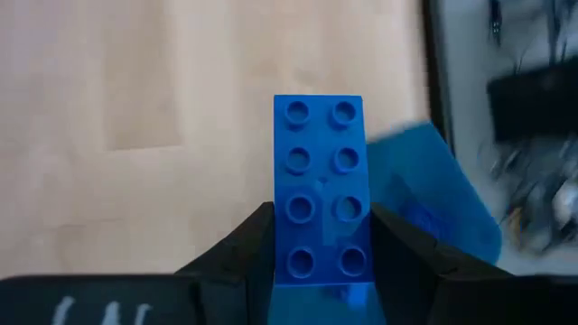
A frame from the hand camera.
- depth of the spot at pixel column 44, row 237
[cm] Roughly is fine.
- 17cm
- Say how far the spot at pixel column 424, row 202 is from the spot at pixel column 44, row 237. [cm] Roughly is fine.
- 34cm
- Guess how far the spot at pixel column 552, row 190 is from the lens. [cm] Roughly is fine.
- 213cm
- Would you say the spot at pixel column 526, row 134 lies more than 400cm from where the camera is? (Y/N)
- N
- Tell me how far into the scene the spot at pixel column 469, row 160 sits, measured from the camera. [cm] Roughly is fine.
- 196cm
- Quick one: the spot at pixel column 84, row 81 or the spot at pixel column 424, row 202, which is farther out from the camera?
- the spot at pixel column 424, row 202
- Tell me the distance from the camera to the spot at pixel column 167, row 143. [cm] Roughly is fine.
- 21cm
